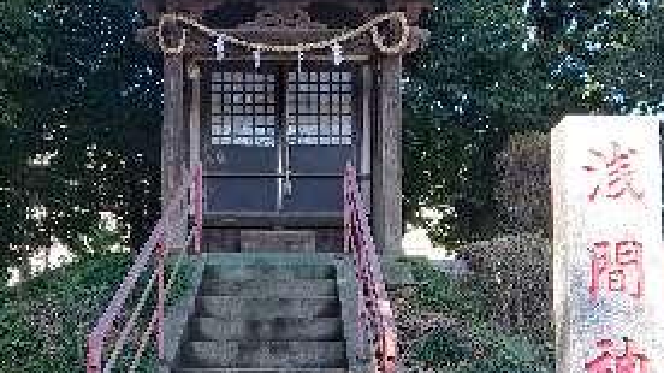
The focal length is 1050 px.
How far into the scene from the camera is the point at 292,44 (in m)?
12.6

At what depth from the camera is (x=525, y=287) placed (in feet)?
35.0

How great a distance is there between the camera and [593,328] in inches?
206

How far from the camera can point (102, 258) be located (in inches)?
450

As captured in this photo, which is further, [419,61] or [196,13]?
[419,61]

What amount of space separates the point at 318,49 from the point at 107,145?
6030 mm

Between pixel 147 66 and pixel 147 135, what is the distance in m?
1.13

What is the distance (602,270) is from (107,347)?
456 cm

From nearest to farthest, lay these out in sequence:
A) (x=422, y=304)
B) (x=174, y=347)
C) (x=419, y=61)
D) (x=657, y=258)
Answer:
1. (x=657, y=258)
2. (x=174, y=347)
3. (x=422, y=304)
4. (x=419, y=61)

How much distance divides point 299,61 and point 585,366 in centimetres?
826

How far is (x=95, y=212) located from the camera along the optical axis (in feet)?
61.2

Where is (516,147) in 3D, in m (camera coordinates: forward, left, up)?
(13.40, -2.31, 0.47)

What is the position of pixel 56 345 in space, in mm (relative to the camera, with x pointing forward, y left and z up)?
(8684, 2330, -1342)

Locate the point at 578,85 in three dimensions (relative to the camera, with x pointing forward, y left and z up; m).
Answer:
(17.71, -4.07, 1.65)

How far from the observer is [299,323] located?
341 inches

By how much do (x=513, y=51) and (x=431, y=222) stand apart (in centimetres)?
575

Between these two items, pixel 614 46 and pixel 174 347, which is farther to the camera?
pixel 614 46

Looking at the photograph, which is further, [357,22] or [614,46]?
[614,46]

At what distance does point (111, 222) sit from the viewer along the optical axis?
19003 millimetres

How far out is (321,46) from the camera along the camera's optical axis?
12.4 m

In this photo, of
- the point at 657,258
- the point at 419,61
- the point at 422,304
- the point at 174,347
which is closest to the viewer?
the point at 657,258

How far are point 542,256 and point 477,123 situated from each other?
6.93 m

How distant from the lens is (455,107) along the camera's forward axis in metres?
17.3
